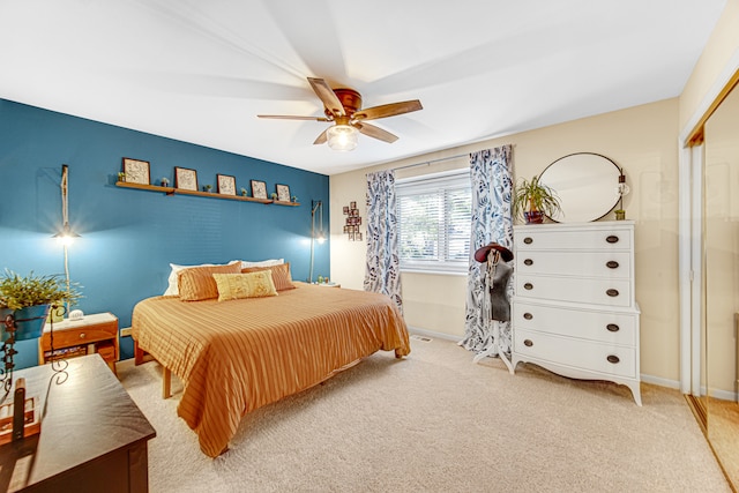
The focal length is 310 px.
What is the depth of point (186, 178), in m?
3.680
